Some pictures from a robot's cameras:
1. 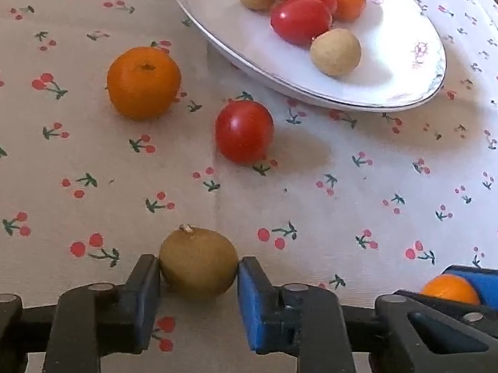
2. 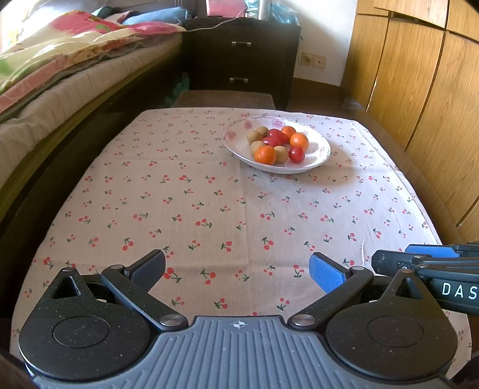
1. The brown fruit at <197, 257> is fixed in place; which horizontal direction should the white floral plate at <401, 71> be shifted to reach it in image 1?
Left
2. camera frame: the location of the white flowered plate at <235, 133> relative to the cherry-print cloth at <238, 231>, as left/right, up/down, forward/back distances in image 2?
Left: 1 cm / up: 16 cm / forward: 13 cm
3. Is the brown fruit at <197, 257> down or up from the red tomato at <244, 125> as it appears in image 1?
Down
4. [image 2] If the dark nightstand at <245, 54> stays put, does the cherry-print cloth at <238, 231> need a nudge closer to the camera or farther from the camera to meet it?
Farther
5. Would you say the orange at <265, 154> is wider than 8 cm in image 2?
No
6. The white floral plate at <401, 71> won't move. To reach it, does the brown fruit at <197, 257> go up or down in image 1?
Up
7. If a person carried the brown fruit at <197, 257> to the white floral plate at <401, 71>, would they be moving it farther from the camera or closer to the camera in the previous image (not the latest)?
Farther
